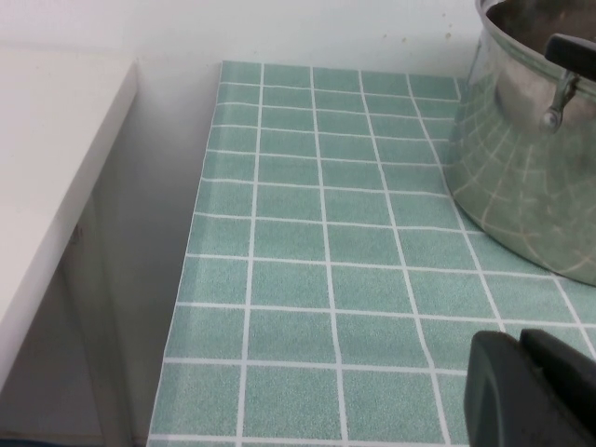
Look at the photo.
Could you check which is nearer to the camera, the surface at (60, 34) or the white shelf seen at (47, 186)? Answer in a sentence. Weighing the surface at (60, 34) against the white shelf seen at (47, 186) for camera distance, the nearer is the white shelf seen at (47, 186).
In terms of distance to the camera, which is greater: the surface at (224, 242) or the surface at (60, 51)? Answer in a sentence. Comparing how far the surface at (224, 242) and the surface at (60, 51) are from the camera, the farther is the surface at (60, 51).
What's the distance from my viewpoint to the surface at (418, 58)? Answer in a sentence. The surface at (418, 58) sits 0.590 m from the camera.
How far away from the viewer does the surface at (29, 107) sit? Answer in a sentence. From where the picture was taken, the surface at (29, 107) is about 0.479 m away.
